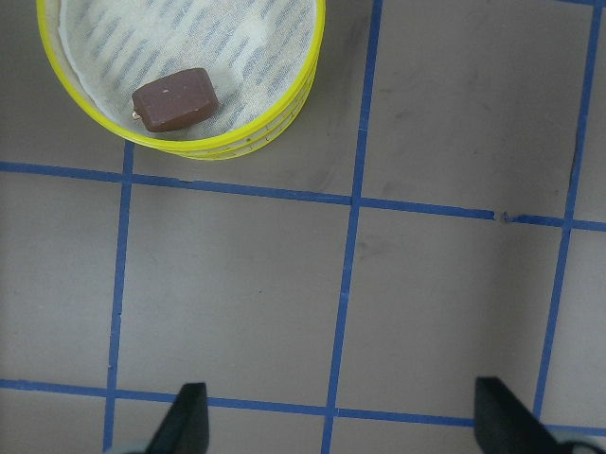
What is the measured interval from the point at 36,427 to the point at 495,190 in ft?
1.88

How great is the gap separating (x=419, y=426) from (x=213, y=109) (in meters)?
0.41

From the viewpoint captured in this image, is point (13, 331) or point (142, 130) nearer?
point (142, 130)

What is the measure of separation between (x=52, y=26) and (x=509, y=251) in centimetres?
48.3

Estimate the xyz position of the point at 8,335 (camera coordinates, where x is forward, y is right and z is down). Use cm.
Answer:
(47.7, -32.3, 11.8)

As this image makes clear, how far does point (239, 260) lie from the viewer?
18.78 inches

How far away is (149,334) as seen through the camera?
18.97 inches

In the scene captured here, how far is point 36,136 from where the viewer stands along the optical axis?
457 millimetres

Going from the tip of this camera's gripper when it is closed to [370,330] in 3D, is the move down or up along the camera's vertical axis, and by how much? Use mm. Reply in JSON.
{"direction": "down", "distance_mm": 58}

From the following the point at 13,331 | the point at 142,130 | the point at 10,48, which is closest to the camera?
the point at 142,130

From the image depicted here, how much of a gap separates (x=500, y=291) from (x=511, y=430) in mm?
406

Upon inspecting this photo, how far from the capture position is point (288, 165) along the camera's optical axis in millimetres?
469

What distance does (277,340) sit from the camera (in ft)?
1.60

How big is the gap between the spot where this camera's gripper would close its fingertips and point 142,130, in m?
0.31

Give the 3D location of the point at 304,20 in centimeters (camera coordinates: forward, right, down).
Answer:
(38.9, -0.1, -18.3)

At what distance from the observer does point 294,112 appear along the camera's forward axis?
42.9cm

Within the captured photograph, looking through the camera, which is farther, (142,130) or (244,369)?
(244,369)

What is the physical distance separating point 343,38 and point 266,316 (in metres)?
0.31

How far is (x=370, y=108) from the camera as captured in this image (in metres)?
0.47

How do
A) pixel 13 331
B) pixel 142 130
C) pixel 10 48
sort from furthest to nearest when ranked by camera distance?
pixel 13 331 > pixel 10 48 > pixel 142 130

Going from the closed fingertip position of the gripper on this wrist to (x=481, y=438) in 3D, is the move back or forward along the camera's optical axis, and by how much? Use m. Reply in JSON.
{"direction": "back", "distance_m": 0.020}

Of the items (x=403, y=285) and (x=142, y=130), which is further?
(x=403, y=285)

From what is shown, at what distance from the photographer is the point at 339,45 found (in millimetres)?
458

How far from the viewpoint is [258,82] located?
0.39m

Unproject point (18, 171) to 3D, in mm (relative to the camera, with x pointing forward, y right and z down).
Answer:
(460, -301, -58)

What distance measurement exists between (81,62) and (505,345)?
0.51m

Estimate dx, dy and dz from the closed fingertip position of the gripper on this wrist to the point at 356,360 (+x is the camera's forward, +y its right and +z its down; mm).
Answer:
(332, 46, 92)
